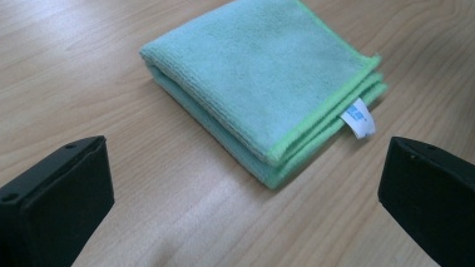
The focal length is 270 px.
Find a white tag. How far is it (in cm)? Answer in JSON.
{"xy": [356, 115], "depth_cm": 17.0}
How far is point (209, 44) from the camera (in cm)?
17.4
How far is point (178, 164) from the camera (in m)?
0.16
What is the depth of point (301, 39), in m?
0.19
